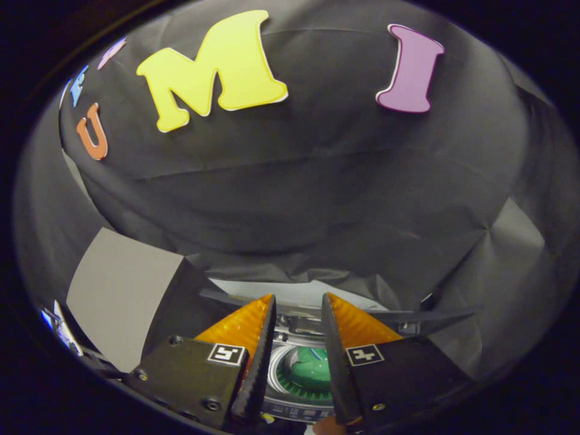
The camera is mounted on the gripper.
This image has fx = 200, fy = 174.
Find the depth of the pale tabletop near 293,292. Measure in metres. Somewhere near 1.210m.
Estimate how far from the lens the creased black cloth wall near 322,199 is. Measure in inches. Depth: 22.6in.
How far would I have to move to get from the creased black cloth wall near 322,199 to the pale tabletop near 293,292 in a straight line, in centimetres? My estimate is 89.9cm.
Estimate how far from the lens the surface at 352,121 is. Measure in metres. Estimated at 0.359m.
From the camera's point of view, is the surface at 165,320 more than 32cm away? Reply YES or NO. NO.
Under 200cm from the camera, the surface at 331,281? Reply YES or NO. YES.
